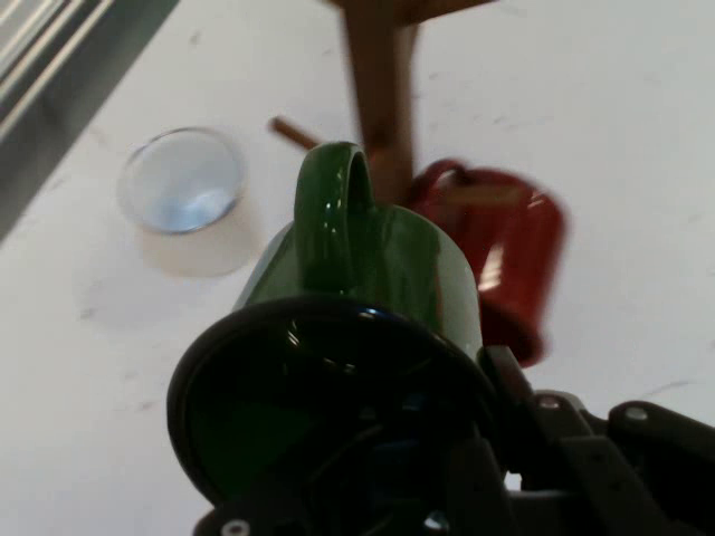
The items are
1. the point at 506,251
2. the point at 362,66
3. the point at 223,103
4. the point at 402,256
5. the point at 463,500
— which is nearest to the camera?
the point at 463,500

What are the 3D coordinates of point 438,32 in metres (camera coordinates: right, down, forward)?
(0.072, -0.211, 0.612)

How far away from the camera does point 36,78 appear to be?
2.107ft

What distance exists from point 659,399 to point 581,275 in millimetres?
99

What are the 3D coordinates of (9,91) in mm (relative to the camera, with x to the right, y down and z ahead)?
(-318, -161, 622)

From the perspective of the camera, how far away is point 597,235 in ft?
1.654

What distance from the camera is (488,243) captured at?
1.258 ft

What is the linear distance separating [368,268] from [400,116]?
165 millimetres

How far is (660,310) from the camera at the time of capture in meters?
0.473

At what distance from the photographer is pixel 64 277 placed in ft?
1.754

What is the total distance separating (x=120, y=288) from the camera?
0.526m

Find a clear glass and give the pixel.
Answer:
(183, 189)

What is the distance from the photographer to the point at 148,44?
644mm

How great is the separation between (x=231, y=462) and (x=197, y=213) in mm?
389

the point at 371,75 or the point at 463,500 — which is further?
the point at 371,75

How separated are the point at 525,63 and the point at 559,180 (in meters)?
0.122

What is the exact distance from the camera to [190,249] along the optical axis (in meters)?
0.486

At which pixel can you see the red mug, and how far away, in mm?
(503, 252), 380 mm

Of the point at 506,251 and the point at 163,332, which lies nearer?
the point at 506,251

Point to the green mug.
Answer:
(358,290)
